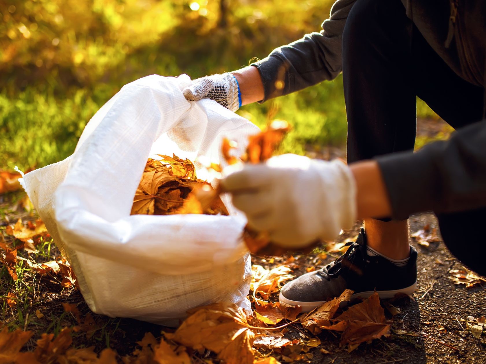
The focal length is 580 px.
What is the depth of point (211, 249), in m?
0.920
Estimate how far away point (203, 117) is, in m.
1.142
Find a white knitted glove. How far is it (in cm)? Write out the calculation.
Pixel: (295, 198)
Opposite edges: (222, 188), (355, 205)
Size in the image = √((355 - 222)² + (205 - 188)²) = 134 px
True size ≈ 18.9 cm
Depth = focal length · true size / size in the image = 580 · 18.9 / 134 = 81.8 cm
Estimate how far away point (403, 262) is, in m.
1.203
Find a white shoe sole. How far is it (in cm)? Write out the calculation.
Pixel: (360, 294)
Opposite edges: (281, 302), (416, 288)
Size in the image = √((416 - 281)² + (302 - 288)²) = 136 px
True size ≈ 28.2 cm
Depth = focal length · true size / size in the image = 580 · 28.2 / 136 = 120.3 cm
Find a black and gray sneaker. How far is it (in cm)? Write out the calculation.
Pixel: (352, 278)
Opposite edges: (280, 292), (416, 266)
Size in the image = √((416 - 280)² + (292 - 266)²) = 138 px
True size ≈ 28.7 cm
Depth = focal length · true size / size in the image = 580 · 28.7 / 138 = 120.6 cm
